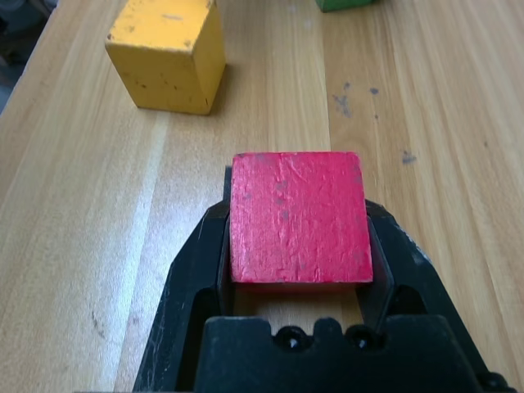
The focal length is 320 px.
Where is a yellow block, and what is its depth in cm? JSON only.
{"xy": [164, 44], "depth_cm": 13.5}
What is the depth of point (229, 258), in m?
0.098
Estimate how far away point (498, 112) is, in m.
0.159
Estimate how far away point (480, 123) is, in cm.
15.7
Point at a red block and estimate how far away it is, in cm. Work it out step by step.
Position in the image: (299, 221)
Endpoints: (230, 219), (366, 217)
Size in the image = √((366 − 230)² + (219 − 217)²) = 136 px
Actual size ≈ 4.1 cm
Depth = focal length × actual size / size in the image = 320 × 4.1 / 136 = 9.6 cm
